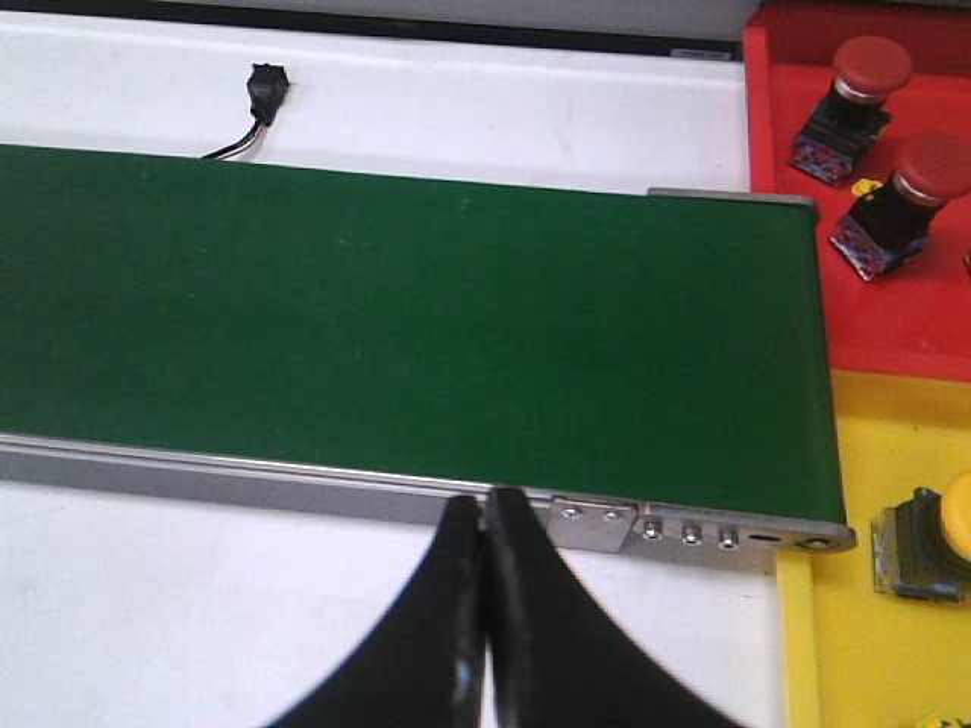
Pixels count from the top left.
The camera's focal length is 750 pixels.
- How far from the tips of my gripper is the smooth yellow plastic button at (956, 501)? (Unit: cm) Format: JSON
- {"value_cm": 23.5}
- Give the sideways, vertical and forward/back distances from the fingertips to the yellow tray at (874, 660). (Unit: cm) Format: JSON Positive means left and up and forward.
- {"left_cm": -16.3, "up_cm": -16.6, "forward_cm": 15.6}
- Q: in the gripper frame, how should the end effector translate to align with the red button at (874, 67)? (Unit: cm) Format: JSON Count left and up as positive.
- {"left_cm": -19.2, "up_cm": 6.9}
- Along the line the hand is pointing, how far ahead of the fingertips does the red button at (874, 67) lie? (Unit: cm) Format: JSON
- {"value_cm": 30.6}
- Teleop check — nudging the hand 10 centimetres forward, would it still be short of the red tray at (905, 322)? Format: JSON
- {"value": true}
- I need to center on the red tray at (905, 322). Shift left or right? Format: JSON
- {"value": "right"}
